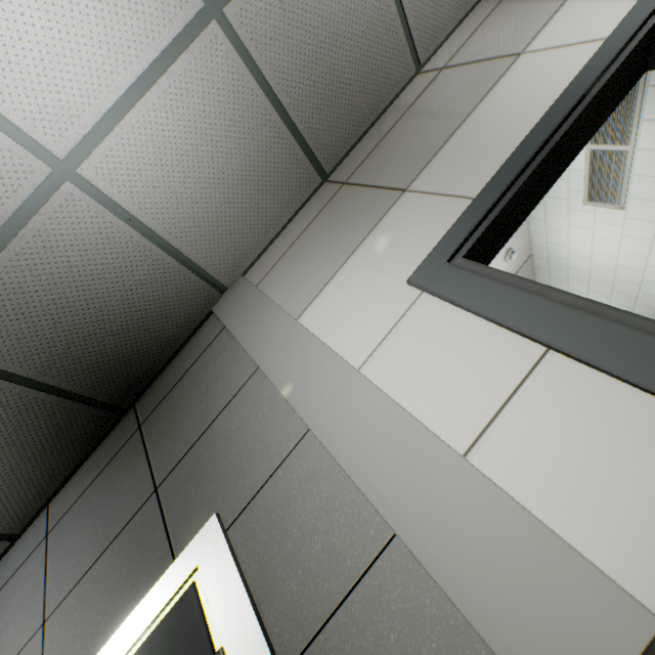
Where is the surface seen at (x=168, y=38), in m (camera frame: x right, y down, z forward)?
(-0.71, -1.29, 1.46)

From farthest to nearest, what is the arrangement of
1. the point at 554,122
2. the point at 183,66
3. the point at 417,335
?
1. the point at 183,66
2. the point at 554,122
3. the point at 417,335

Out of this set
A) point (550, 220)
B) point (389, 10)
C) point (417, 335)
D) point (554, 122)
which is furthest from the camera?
point (550, 220)

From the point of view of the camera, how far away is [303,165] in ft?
6.77

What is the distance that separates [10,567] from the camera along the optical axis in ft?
6.44

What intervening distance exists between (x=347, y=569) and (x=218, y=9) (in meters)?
2.35

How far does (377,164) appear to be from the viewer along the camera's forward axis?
1992 mm

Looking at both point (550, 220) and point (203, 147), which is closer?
point (203, 147)

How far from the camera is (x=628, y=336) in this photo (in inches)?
35.2

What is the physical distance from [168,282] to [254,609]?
1.60m

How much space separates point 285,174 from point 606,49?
5.32 ft

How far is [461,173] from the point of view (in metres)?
1.57

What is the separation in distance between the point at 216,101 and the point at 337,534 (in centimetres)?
200

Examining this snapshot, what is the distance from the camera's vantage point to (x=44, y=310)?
162 centimetres

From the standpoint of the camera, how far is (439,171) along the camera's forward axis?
1.66 m

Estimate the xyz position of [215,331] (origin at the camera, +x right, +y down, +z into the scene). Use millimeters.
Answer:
(-698, 22, 2041)

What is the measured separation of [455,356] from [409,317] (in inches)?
10.1

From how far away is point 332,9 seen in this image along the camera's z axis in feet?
5.84

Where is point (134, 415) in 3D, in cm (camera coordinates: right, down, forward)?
(-121, 55, 206)

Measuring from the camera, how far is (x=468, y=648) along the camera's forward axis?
0.79 metres

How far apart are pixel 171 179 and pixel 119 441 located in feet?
5.15

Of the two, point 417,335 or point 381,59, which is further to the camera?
point 381,59
